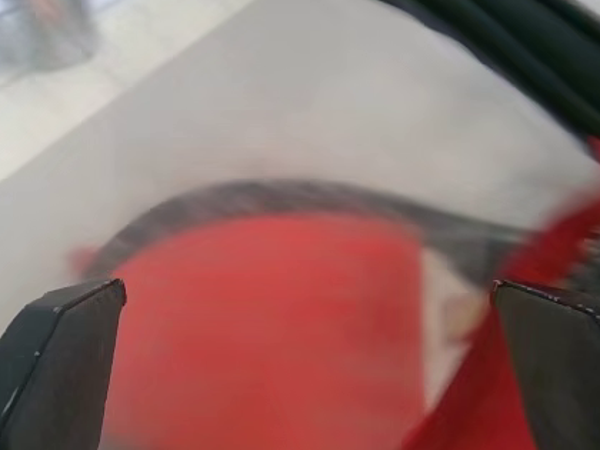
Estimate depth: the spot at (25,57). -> 58.8 cm.
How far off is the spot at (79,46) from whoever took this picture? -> 60.4 cm.
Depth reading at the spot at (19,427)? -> 5.9 cm.
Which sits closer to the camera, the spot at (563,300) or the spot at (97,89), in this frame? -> The spot at (563,300).
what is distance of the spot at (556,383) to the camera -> 8.5 cm.
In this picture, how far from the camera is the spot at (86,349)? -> 8.1 cm.
